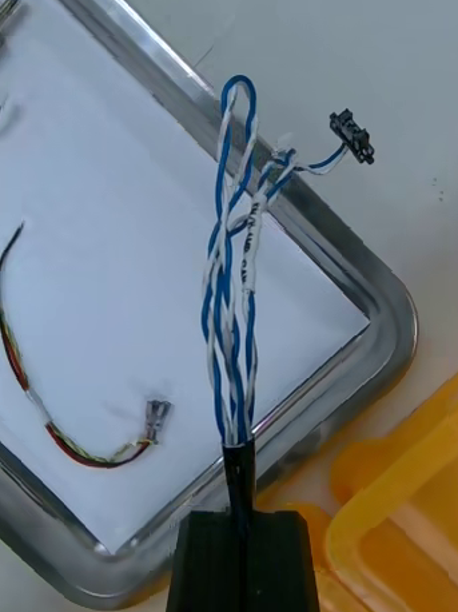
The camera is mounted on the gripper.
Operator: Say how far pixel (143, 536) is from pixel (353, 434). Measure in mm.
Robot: 141 mm
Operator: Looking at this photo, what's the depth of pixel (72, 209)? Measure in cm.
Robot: 29 cm
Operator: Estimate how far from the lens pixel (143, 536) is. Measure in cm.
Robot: 33 cm
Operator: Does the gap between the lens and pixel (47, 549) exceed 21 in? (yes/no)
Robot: no
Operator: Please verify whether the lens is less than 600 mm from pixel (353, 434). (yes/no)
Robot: yes
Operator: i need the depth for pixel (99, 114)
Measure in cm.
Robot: 28 cm
